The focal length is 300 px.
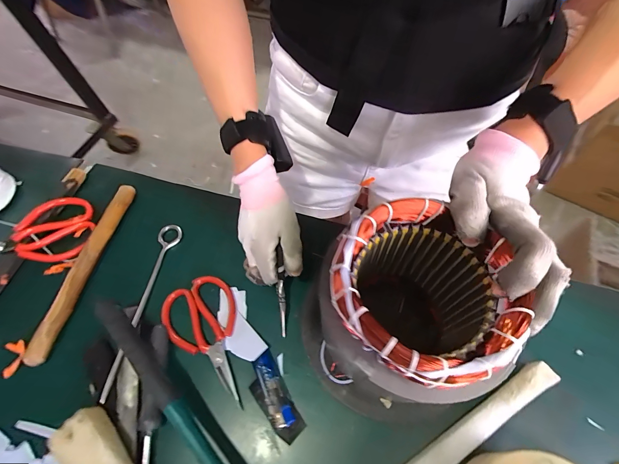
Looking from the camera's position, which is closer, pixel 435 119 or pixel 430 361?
pixel 430 361

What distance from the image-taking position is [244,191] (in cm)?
35.0

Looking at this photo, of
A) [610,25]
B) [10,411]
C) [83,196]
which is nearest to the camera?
[610,25]

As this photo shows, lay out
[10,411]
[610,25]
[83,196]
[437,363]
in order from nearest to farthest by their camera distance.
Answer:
1. [437,363]
2. [610,25]
3. [10,411]
4. [83,196]

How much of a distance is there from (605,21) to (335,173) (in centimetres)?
31.0

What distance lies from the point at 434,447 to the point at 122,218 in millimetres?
471

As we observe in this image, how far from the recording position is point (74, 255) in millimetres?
403

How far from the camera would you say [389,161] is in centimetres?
37.5

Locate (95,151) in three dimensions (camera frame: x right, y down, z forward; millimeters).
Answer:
(-868, -326, 1222)

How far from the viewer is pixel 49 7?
181.6cm

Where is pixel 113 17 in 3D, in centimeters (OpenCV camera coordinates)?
(-131.1, -143.3, 201.3)

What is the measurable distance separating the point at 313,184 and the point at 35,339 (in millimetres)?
406

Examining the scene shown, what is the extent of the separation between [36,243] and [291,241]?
0.34 meters

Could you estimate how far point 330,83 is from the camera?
32.6 cm

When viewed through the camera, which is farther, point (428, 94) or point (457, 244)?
point (428, 94)

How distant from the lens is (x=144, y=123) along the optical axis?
4.883 feet

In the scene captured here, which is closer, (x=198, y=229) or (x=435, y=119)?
(x=435, y=119)

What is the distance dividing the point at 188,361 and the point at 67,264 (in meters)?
0.23

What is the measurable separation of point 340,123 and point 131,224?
1.075ft

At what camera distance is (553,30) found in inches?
12.08

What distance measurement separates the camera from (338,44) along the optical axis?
11.41 inches

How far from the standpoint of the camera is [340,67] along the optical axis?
306mm

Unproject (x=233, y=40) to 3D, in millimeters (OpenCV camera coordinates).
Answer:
(-77, -196, 308)
